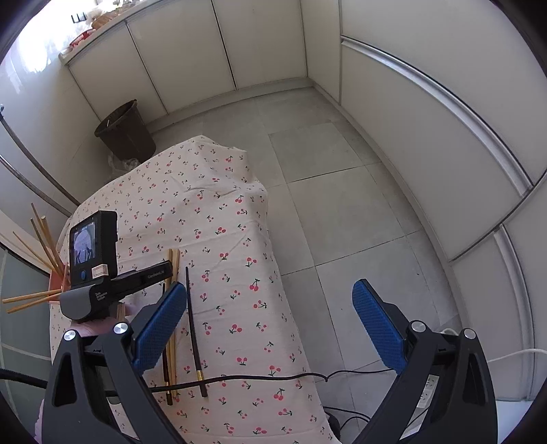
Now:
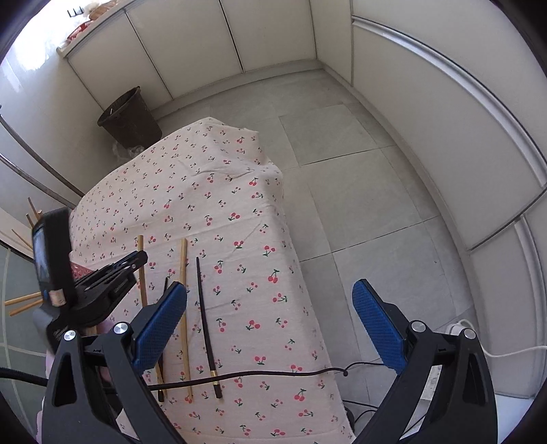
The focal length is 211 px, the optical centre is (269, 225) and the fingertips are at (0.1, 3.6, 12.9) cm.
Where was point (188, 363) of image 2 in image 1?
[176, 364]
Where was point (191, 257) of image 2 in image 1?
[181, 267]
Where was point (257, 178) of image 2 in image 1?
[243, 196]
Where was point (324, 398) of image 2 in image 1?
[302, 398]
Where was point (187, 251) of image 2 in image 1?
[177, 261]
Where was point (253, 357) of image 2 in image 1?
[236, 358]
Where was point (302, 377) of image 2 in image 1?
[282, 380]
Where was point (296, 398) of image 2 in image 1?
[275, 397]
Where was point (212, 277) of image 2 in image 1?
[199, 285]
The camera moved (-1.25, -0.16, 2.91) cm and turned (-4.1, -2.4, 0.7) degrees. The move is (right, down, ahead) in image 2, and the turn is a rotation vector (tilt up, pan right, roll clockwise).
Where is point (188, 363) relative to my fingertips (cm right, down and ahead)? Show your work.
Match in image 1: (176, 364)
Lens distortion: too large to triangulate
Estimated depth ≈ 22.2 cm
Right of the camera ≈ -10.8 cm
Down from the camera ≈ 18.4 cm
Offset = (right, down, depth) - fingertips = (-10.8, 18.4, 22.2) - (0.1, 3.6, 12.9) = (-10.9, 14.8, 9.3) cm
If I closed now, would that point be between the fingertips? no
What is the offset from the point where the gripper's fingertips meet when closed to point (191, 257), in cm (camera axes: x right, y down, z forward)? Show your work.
Match in image 1: (181, 267)
Lens distortion: small
Corrected for the turn = (181, 267) rotated by (4.1, 2.4, -0.7) degrees = (193, 252)
Shift in y = 252 - 257 = -5 px, too small to triangulate
Estimated depth ≈ 28.8 cm
Right of the camera ≈ -11.3 cm
Down from the camera ≈ 4.6 cm
Offset = (right, down, depth) - fingertips = (-11.3, 4.6, 28.8) - (0.1, 3.6, 12.9) = (-11.4, 1.0, 15.9) cm
If I closed now, would that point be between the fingertips? no
